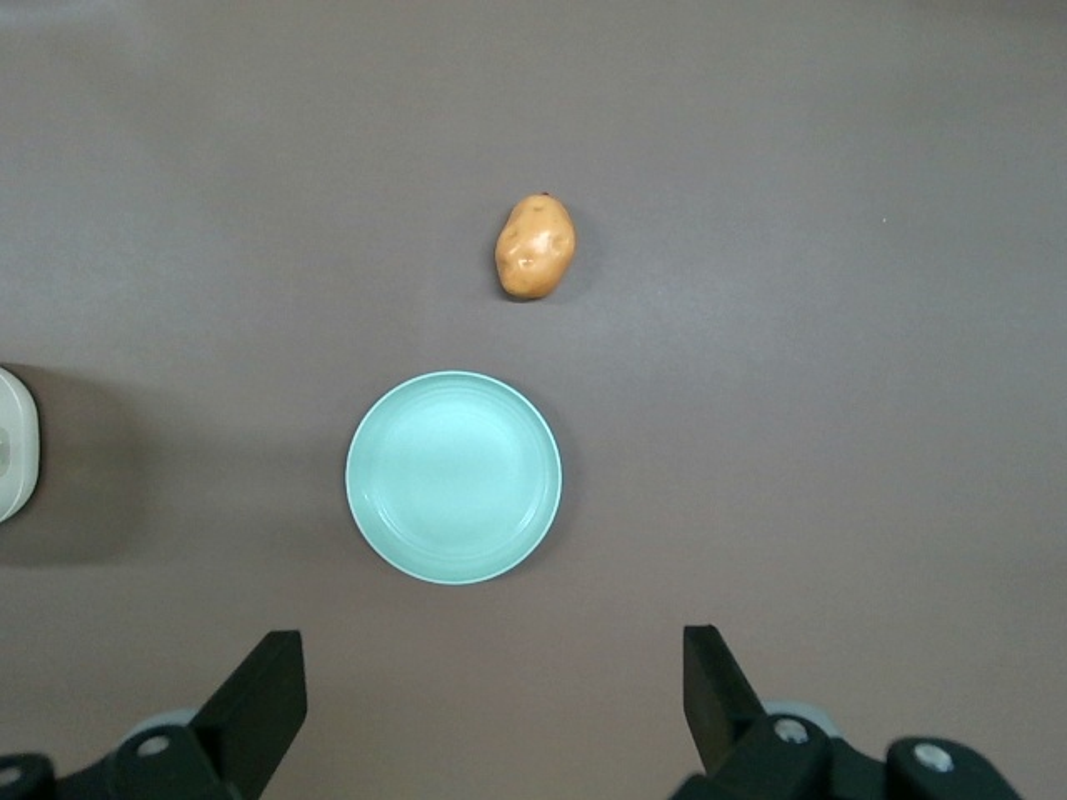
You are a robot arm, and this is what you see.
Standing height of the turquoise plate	18 mm
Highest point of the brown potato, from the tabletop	54 mm
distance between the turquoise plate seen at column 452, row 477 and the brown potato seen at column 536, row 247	224 mm
